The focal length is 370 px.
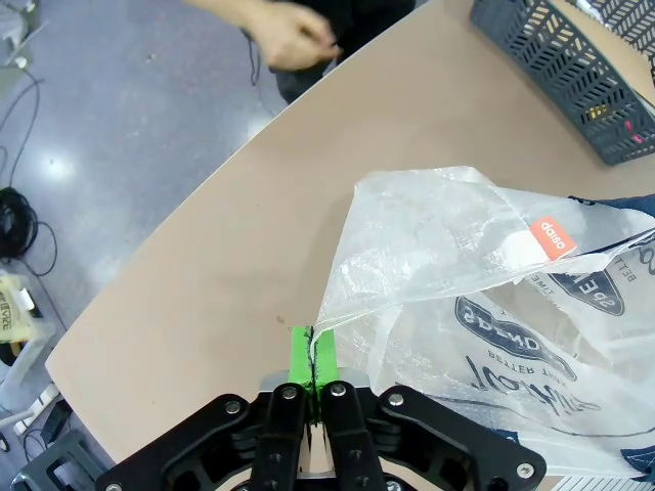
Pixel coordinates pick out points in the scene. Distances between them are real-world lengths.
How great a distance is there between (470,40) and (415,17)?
0.073 meters

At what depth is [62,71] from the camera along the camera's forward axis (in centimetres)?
137.6

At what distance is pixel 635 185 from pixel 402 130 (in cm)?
32.9

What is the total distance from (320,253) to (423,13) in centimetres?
32.1

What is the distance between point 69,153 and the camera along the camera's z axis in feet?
4.478

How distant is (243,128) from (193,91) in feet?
0.978

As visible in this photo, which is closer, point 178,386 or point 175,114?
point 178,386

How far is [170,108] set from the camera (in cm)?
134.6

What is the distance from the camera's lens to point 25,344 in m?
1.273

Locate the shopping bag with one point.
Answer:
[461,266]

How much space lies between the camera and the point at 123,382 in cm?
38.6

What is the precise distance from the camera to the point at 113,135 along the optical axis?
4.445ft

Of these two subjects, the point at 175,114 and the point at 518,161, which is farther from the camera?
the point at 175,114

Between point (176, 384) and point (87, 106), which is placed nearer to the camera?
point (176, 384)

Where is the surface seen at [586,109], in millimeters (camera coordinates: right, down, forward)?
(286, -174, 326)

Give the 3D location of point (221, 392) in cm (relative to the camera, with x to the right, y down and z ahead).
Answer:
(-12.6, 14.3, 38.0)

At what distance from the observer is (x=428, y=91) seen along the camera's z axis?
37.5cm

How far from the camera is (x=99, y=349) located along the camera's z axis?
387mm
